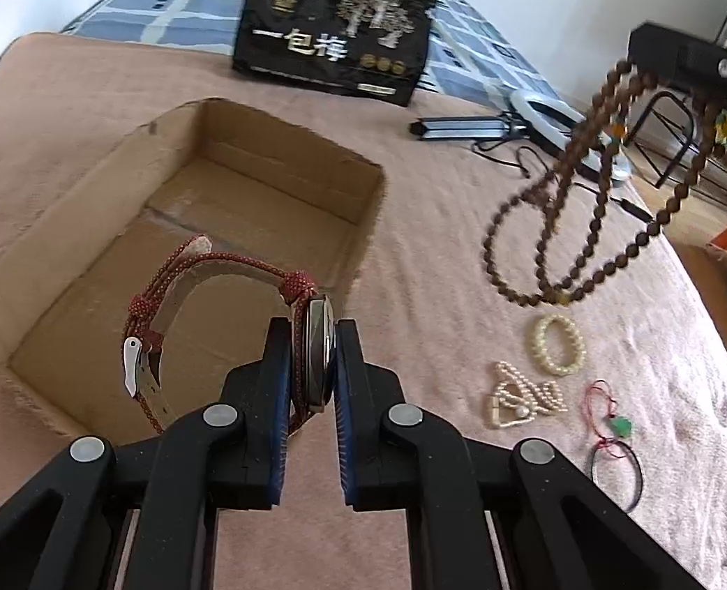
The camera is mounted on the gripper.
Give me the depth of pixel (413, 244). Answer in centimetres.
36.6 centimetres.

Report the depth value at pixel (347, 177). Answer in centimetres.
32.3 centimetres.

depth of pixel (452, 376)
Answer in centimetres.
30.0 centimetres.

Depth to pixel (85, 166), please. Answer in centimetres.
29.2 centimetres.

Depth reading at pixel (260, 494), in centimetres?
6.7 centimetres.

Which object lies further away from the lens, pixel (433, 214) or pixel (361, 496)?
Pixel (433, 214).

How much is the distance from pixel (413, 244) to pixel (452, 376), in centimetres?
12.3 centimetres.

